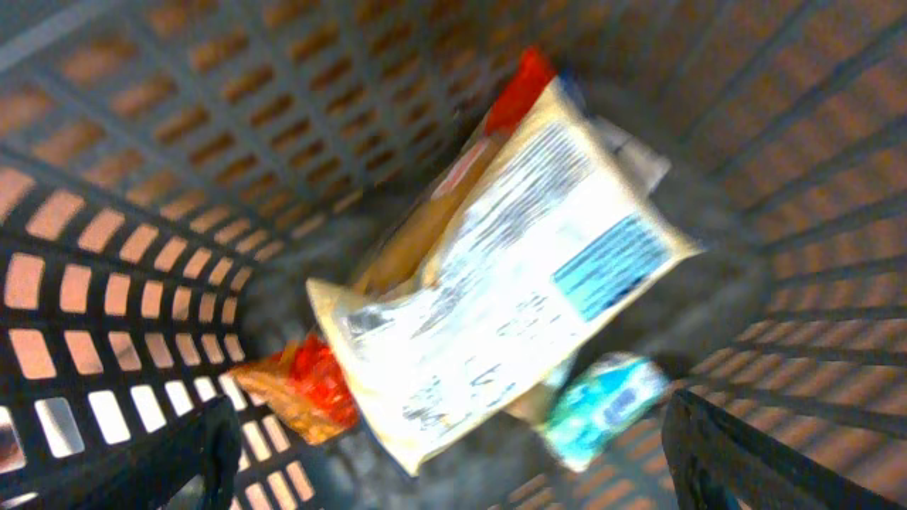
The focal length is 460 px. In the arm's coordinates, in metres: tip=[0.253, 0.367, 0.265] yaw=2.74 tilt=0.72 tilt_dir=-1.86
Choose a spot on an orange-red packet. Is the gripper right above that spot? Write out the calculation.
Orange-red packet: at (305, 390)
Going straight down, the gripper lands at: (482, 392)
Gap right in the image ≈ -0.107 m
Gap up in the image ≈ -0.001 m
Image right, in the arm's axes = (cos(yaw), sin(yaw)) = (cos(2.74), sin(2.74)) = (-0.920, 0.391)
Image up, in the arm's axes = (-sin(yaw), cos(yaw)) = (-0.391, -0.920)
Move = gap right × image right + gap up × image up = -0.107 × (-0.920, 0.391) + (-0.001) × (-0.391, -0.920) = (0.099, -0.041) m
New position = tip + move = (0.253, 0.367) + (0.099, -0.041) = (0.352, 0.326) m
Length of the move = √(0.099² + (-0.041)²) = 0.107 m
Lined up (within 0.02 m)? 0.107 ≥ 0.02, so no
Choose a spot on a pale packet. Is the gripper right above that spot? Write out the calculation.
Pale packet: at (496, 285)
Going straight down, the gripper lands at: (482, 392)
Gap right in the image ≈ 0.010 m
Gap up in the image ≈ 0.056 m
Image right, in the arm's axes = (cos(yaw), sin(yaw)) = (cos(2.74), sin(2.74)) = (-0.920, 0.391)
Image up, in the arm's axes = (-sin(yaw), cos(yaw)) = (-0.391, -0.920)
Move = gap right × image right + gap up × image up = 0.010 × (-0.920, 0.391) + 0.056 × (-0.391, -0.920) = (-0.031, -0.048) m
New position = tip + move = (0.253, 0.367) + (-0.031, -0.048) = (0.222, 0.319) m
Length of the move = √((-0.031)² + (-0.048)²) = 0.057 m
Lined up (within 0.02 m)? 0.057 ≥ 0.02, so no
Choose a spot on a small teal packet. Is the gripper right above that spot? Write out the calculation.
Small teal packet: at (603, 404)
Going straight down, the gripper lands at: (482, 392)
Gap right in the image ≈ 0.070 m
Gap up in the image ≈ -0.007 m
Image right, in the arm's axes = (cos(yaw), sin(yaw)) = (cos(2.74), sin(2.74)) = (-0.920, 0.391)
Image up, in the arm's axes = (-sin(yaw), cos(yaw)) = (-0.391, -0.920)
Move = gap right × image right + gap up × image up = 0.070 × (-0.920, 0.391) + (-0.007) × (-0.391, -0.920) = (-0.062, 0.034) m
New position = tip + move = (0.253, 0.367) + (-0.062, 0.034) = (0.191, 0.401) m
Length of the move = √((-0.062)² + 0.034²) = 0.071 m
Lined up (within 0.02 m)? 0.071 ≥ 0.02, so no
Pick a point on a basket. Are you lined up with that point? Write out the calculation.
Basket: at (129, 213)
Going straight down, the gripper lands at: (482, 392)
Gap right in the image ≈ -0.177 m
Gap up in the image ≈ 0.088 m
Image right, in the arm's axes = (cos(yaw), sin(yaw)) = (cos(2.74), sin(2.74)) = (-0.920, 0.391)
Image up, in the arm's axes = (-sin(yaw), cos(yaw)) = (-0.391, -0.920)
Move = gap right × image right + gap up × image up = -0.177 × (-0.920, 0.391) + 0.088 × (-0.391, -0.920) = (0.128, -0.150) m
New position = tip + move = (0.253, 0.367) + (0.128, -0.150) = (0.381, 0.217) m
Length of the move = √(0.128² + (-0.150)²) = 0.197 m
Lined up (within 0.02 m)? 0.197 ≥ 0.02, so no
